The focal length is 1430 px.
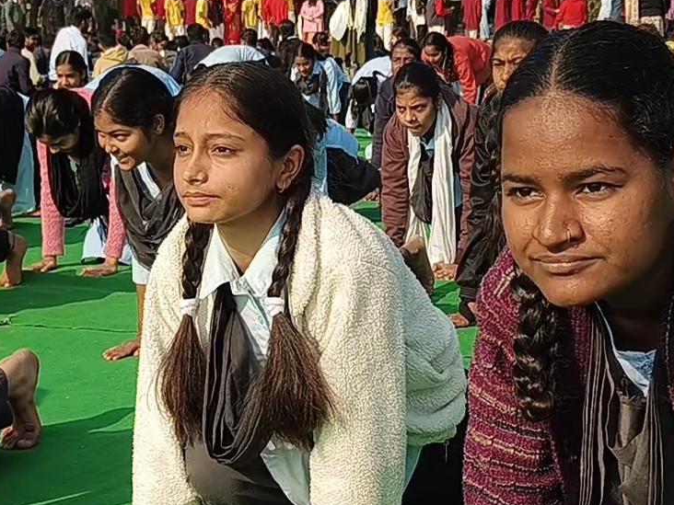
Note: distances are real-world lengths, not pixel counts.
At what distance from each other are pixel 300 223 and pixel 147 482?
0.57 m

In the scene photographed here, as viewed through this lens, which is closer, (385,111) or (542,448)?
(542,448)

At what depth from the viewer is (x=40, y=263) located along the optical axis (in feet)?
23.6

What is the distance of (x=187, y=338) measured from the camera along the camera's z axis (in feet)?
8.57

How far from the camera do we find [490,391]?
1.92 metres

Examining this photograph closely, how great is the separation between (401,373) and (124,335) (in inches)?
129

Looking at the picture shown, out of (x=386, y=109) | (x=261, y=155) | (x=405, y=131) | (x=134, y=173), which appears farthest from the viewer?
(x=386, y=109)

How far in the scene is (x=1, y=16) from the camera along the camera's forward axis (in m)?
25.5

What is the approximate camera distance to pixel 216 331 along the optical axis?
262 centimetres

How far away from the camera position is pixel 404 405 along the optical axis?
2.63 meters

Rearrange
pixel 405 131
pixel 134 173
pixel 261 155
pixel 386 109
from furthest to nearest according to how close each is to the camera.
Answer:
pixel 386 109
pixel 405 131
pixel 134 173
pixel 261 155

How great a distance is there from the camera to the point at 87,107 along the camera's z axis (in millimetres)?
6097

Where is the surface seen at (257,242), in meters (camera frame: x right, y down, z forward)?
(-0.15, -0.02, 2.64)

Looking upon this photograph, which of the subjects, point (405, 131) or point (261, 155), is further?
point (405, 131)

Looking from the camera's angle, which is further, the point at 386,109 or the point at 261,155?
the point at 386,109

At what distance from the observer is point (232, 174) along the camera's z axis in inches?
101

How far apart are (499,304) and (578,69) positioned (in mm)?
374

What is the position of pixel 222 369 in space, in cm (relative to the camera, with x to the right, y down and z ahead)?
(-21, 21, 261)

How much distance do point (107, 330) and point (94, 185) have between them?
39.7 inches

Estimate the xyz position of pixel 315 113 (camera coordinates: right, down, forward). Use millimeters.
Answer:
(-67, -429, 4433)

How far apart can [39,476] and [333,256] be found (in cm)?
172

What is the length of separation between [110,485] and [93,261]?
12.2 feet

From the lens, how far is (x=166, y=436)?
2.64m
